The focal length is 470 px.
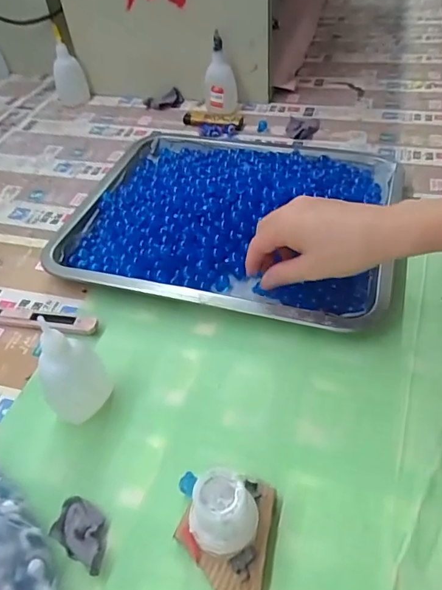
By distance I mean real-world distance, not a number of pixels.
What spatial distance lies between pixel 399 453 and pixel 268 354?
0.113 meters

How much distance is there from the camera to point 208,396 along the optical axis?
344 millimetres

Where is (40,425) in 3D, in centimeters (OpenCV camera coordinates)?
(-12.9, 9.3, 33.6)

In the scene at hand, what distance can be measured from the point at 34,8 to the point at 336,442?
841mm

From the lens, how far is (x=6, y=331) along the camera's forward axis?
0.405m

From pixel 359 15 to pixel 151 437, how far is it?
946 millimetres

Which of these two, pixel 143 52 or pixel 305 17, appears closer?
pixel 143 52

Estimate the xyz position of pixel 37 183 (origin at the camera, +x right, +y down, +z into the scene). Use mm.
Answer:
(-222, -135, 571)

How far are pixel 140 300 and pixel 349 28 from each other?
2.480 ft

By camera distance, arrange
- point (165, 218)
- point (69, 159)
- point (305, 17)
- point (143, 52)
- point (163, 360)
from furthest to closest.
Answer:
point (305, 17), point (143, 52), point (69, 159), point (165, 218), point (163, 360)

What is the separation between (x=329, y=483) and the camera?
291 mm

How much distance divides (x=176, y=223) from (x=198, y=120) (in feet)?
0.877

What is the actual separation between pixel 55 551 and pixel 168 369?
140 mm

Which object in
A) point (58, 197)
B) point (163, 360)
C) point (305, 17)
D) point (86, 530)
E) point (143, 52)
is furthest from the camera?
point (305, 17)

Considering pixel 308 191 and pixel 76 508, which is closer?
pixel 76 508

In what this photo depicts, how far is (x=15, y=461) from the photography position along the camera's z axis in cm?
31.8

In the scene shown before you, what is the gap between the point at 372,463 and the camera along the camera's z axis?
0.981 ft

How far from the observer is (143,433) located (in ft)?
1.067

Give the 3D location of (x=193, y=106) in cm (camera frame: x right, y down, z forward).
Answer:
(-4.0, -27.7, 68.9)

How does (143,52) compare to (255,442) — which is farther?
(143,52)

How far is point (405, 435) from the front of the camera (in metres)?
0.311

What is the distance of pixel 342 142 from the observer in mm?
585

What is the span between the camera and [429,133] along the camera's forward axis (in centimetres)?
58.1
